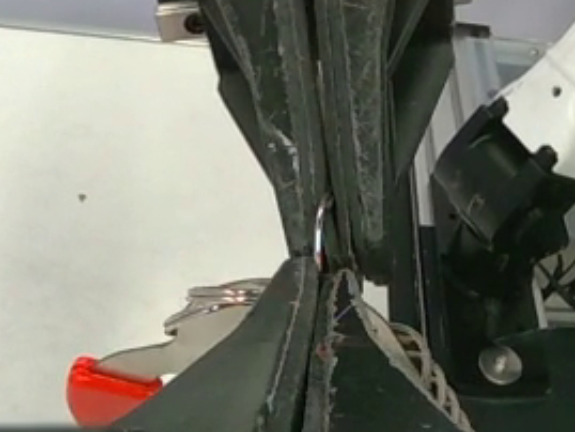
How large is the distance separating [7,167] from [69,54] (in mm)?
141

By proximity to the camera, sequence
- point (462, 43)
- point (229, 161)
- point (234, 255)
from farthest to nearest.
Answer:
point (462, 43), point (229, 161), point (234, 255)

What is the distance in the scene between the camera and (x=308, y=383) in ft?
0.305

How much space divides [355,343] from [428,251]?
54.3cm

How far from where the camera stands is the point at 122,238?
24.62 inches

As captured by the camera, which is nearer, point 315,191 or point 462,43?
point 315,191

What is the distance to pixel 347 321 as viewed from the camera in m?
0.114

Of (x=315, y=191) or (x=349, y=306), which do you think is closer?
(x=349, y=306)

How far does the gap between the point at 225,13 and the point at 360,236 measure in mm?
48

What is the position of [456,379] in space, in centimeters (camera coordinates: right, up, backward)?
(11.5, -11.0, -56.6)

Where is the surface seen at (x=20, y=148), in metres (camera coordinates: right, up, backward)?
(-0.209, 0.053, -0.674)

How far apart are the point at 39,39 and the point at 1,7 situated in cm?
8.9

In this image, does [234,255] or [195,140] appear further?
[195,140]

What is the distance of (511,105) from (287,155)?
1.243 feet

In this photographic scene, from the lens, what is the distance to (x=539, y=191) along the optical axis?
49.8cm

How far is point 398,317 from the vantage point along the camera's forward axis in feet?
1.978

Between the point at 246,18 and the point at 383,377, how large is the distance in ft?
0.267

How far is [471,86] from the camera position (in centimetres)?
76.9

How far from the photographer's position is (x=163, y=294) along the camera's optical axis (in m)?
0.597

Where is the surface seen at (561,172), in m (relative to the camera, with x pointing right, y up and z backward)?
(0.164, 0.026, -0.492)

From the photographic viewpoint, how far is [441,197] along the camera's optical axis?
2.170ft

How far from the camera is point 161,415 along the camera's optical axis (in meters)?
0.083

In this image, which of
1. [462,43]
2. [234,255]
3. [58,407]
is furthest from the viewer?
[462,43]
